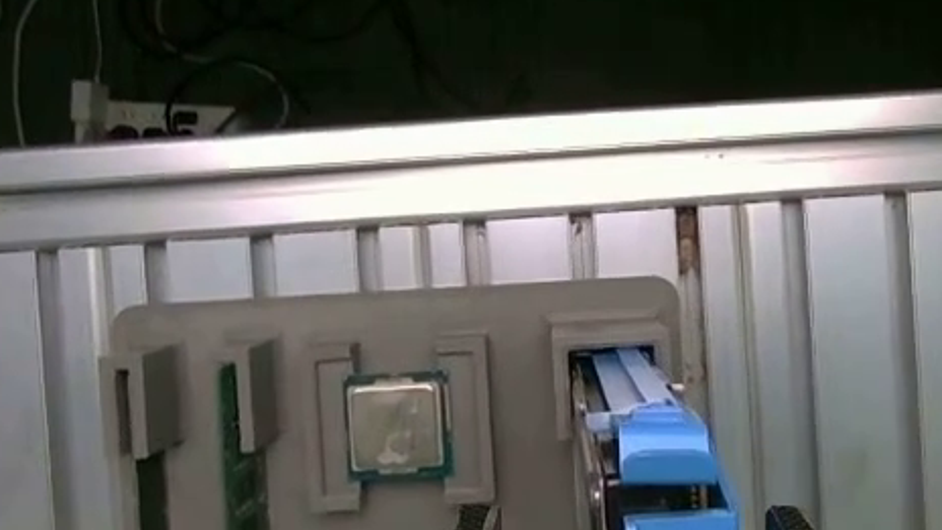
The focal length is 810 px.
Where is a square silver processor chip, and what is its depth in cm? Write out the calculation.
Pixel: (394, 415)
Endpoints: (349, 427), (444, 423)
Size in the image = √((444 − 349)² + (427 − 423)²) = 95 px
Real size ≈ 3.3 cm
Distance = focal length × real size / size in the image = 810 × 3.3 / 95 = 28.1 cm
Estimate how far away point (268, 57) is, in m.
1.117
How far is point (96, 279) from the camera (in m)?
0.296
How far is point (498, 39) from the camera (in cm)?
111.8
